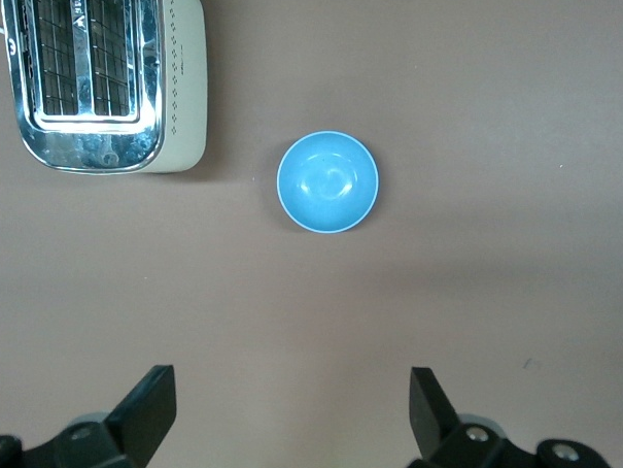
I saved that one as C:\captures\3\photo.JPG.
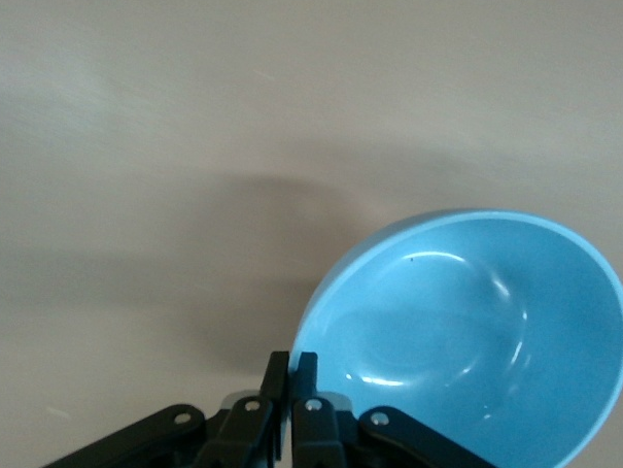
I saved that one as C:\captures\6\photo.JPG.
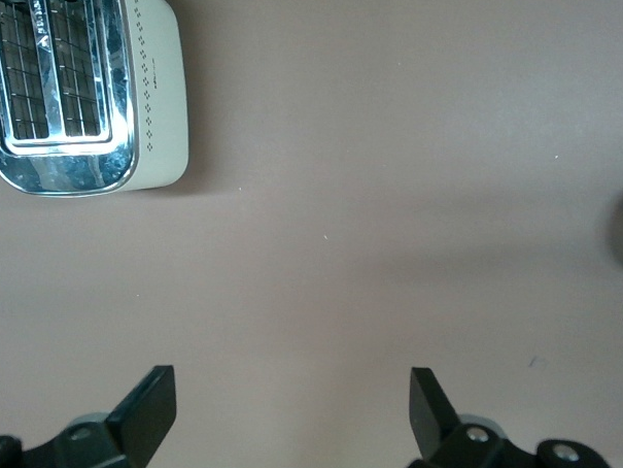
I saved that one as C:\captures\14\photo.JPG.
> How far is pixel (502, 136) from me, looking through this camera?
roughly 549 mm
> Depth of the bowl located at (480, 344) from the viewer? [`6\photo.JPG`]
roughly 192 mm
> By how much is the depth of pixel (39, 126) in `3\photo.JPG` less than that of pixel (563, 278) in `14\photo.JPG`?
166 mm
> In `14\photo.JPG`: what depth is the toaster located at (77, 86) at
roughly 412 mm
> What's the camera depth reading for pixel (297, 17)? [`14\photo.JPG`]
roughly 535 mm
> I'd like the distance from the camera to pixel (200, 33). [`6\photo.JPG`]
roughly 220 mm
